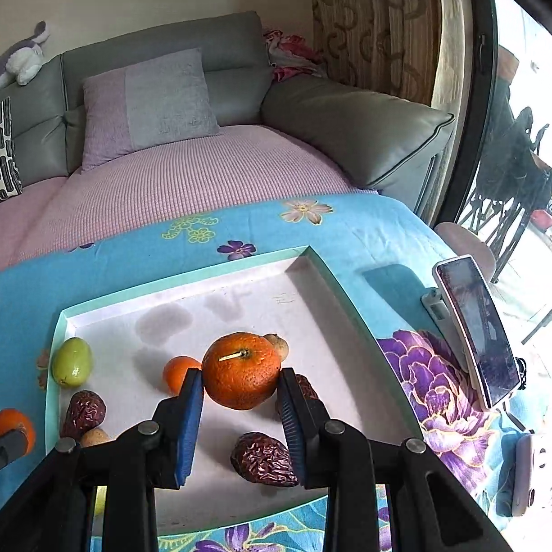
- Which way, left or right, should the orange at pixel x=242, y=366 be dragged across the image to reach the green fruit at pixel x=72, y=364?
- Left.
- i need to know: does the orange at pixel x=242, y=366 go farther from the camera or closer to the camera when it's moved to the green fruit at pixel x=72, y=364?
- Farther.
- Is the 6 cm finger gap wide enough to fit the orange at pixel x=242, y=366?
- Yep.
